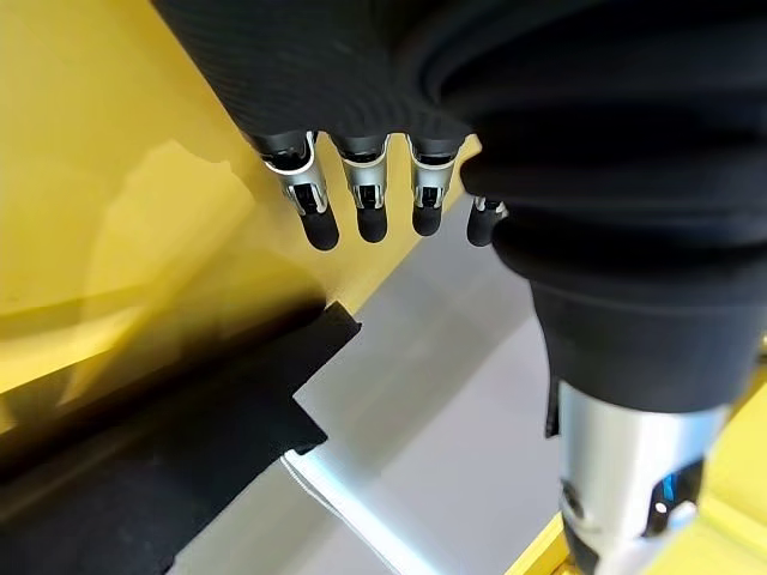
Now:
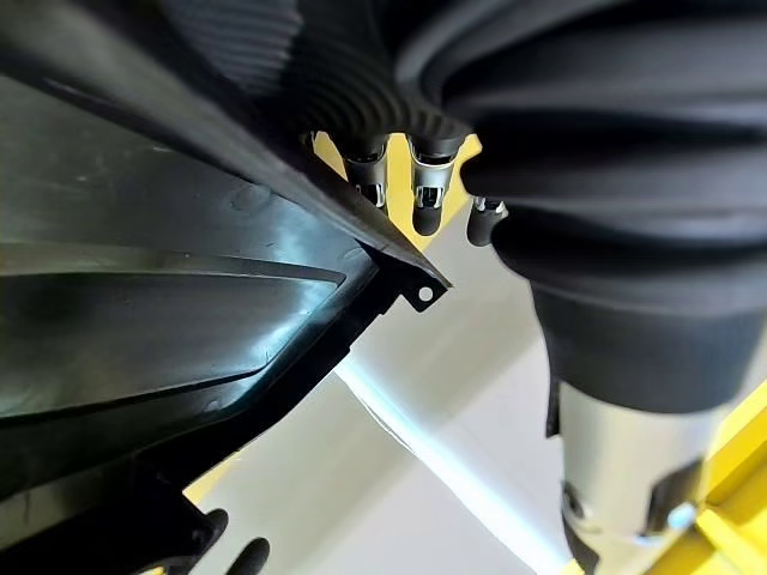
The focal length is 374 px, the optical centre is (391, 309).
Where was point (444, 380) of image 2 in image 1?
[362, 445]
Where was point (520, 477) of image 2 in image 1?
[433, 533]
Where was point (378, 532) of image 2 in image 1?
out of view
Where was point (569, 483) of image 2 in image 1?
on the gripper
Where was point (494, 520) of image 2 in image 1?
out of view
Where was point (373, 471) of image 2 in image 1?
[295, 539]
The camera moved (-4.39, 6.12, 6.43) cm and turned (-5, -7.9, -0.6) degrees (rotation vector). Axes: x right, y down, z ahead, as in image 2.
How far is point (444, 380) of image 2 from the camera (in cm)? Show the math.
Match in image 1: (362, 445)
Lens distortion: small
Without the rotation = (362, 445) rotated by (5, 7.9, 0.6) degrees = (413, 409)
Shift in x = 413 - 444 = -31 px
Pixels from centre = 413 - 391 = 22 px
Depth = (focal length · move right - pixels from centre · move ahead) / shift = (374 · (-4.39) - 22 · 6.43) / (-31) = (-1641.86 - 141.46) / (-31) = -1783.32 / (-31) = 57.5 cm
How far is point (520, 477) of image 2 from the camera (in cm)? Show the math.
Match in image 1: (433, 533)
Lens distortion: small
Without the rotation = (433, 533) rotated by (5, 7.9, 0.6) degrees = (481, 496)
Shift in x = 481 - 520 = -39 px
Pixels from centre = 481 - 391 = 90 px
Depth = (focal length · move right - pixels from centre · move ahead) / shift = (374 · (-4.39) - 90 · 6.43) / (-39) = (-1641.86 - 578.7) / (-39) = -2220.56 / (-39) = 56.9 cm
